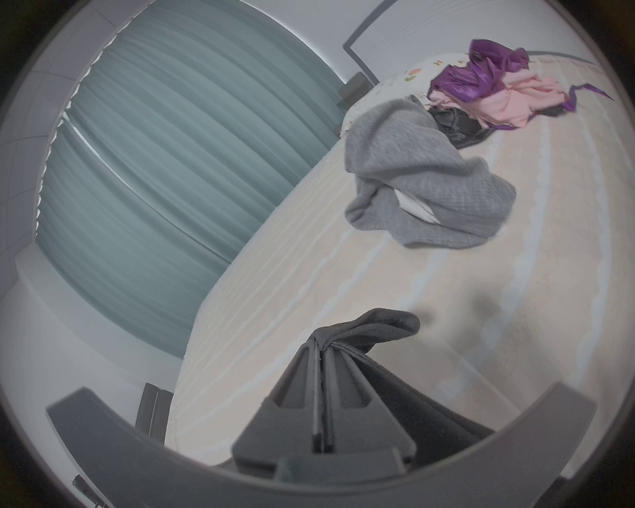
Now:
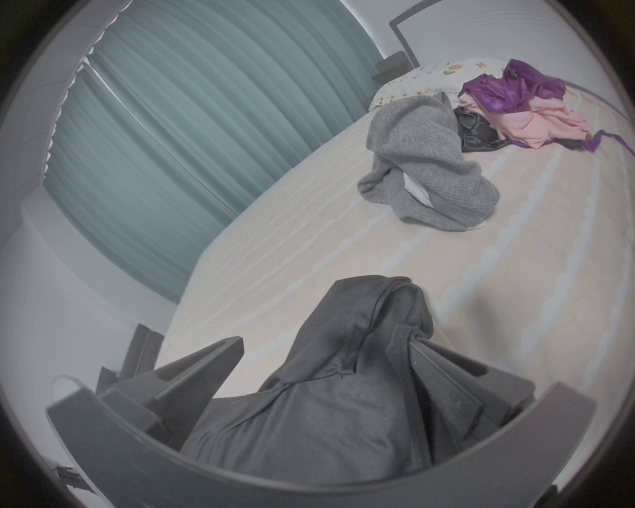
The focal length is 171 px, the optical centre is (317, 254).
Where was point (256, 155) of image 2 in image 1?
[239, 200]
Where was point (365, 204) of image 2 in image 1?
[358, 234]
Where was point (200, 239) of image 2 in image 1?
[197, 292]
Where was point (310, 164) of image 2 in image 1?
[293, 200]
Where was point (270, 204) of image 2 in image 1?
[259, 248]
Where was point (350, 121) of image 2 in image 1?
[324, 151]
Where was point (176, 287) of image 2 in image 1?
[179, 342]
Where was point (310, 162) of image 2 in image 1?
[292, 198]
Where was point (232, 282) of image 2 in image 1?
[230, 341]
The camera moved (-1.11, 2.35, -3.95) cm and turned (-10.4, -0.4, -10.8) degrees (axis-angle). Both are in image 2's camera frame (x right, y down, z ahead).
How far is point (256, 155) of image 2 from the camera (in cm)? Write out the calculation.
Match in image 1: (239, 200)
Lens distortion: too large to triangulate
Depth ≈ 109.9 cm
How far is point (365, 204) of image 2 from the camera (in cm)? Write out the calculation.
Match in image 1: (358, 234)
Lens distortion: small
With the camera's turn undone = (358, 234) rotated by (10.4, 0.4, 10.8) degrees = (367, 210)
Parallax in y = 210 − 204 = 6 px, too small to triangulate
Depth ≈ 29.0 cm
